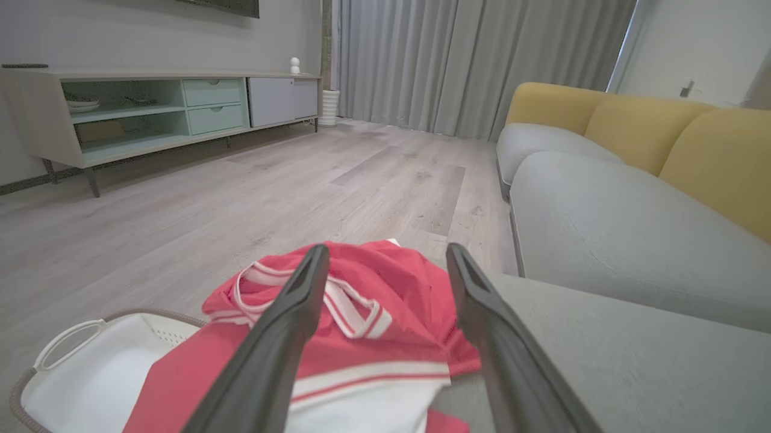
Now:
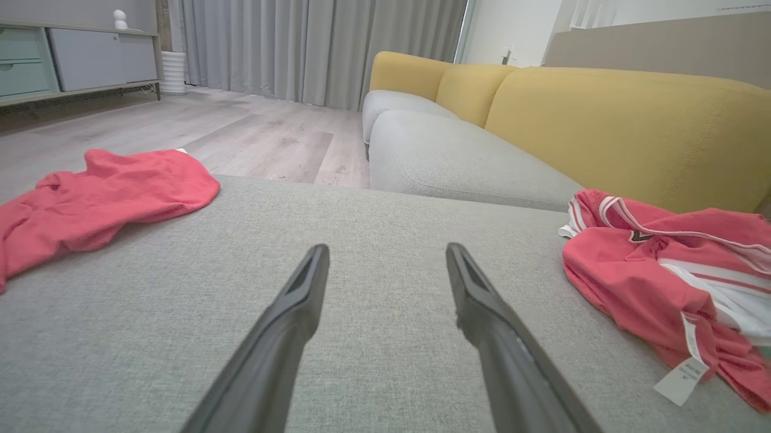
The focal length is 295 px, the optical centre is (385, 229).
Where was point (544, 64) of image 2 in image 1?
[749, 100]
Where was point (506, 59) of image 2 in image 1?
[687, 90]
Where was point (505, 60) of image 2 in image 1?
[684, 92]
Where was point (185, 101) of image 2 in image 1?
[335, 133]
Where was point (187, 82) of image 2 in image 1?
[337, 114]
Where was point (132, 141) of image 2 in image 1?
[297, 171]
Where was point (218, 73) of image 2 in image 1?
[363, 106]
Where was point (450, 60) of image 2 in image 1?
[603, 87]
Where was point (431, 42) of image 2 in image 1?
[580, 69]
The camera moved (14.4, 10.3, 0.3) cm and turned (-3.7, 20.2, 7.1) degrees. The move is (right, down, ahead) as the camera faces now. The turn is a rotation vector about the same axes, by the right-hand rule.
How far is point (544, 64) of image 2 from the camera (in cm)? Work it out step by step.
Match in image 1: (749, 100)
Lens distortion: too large to triangulate
Depth by eye ≈ 170.0 cm
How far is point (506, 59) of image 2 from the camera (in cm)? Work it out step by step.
Match in image 1: (687, 90)
Lens distortion: too large to triangulate
Depth by eye ≈ 213.9 cm
